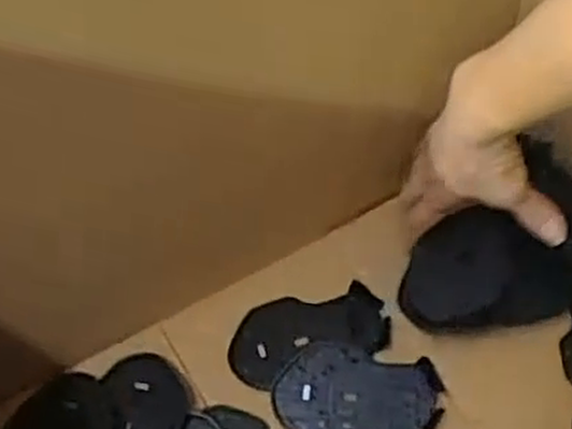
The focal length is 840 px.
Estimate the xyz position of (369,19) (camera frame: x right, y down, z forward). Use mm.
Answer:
(65, -148, 663)

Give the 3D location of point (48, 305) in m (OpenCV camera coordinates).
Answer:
(-0.152, 0.060, 0.554)

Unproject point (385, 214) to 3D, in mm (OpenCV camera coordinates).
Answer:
(78, 0, 656)

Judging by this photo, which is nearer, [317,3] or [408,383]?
[408,383]

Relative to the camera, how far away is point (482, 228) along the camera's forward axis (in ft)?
1.995

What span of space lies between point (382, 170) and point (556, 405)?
22.6 cm

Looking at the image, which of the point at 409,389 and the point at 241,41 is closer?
the point at 409,389

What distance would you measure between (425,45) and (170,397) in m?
0.337

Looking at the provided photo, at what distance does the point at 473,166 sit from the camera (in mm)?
509

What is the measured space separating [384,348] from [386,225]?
101 millimetres

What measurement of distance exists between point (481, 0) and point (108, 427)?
16.03 inches

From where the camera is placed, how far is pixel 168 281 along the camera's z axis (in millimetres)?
617

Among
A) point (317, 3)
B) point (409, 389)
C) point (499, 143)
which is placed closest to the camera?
point (499, 143)

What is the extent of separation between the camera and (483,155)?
19.79 inches

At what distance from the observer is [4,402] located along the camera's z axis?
573mm

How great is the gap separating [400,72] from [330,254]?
16.7 centimetres

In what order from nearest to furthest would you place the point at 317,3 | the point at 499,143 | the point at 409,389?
the point at 499,143 → the point at 409,389 → the point at 317,3

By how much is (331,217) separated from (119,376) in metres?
0.205

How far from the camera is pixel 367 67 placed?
0.704 metres

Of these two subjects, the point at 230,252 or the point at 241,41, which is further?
the point at 241,41

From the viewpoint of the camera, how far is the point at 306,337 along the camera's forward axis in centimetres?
61.7

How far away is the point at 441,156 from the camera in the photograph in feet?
1.728

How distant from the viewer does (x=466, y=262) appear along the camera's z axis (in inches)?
23.90
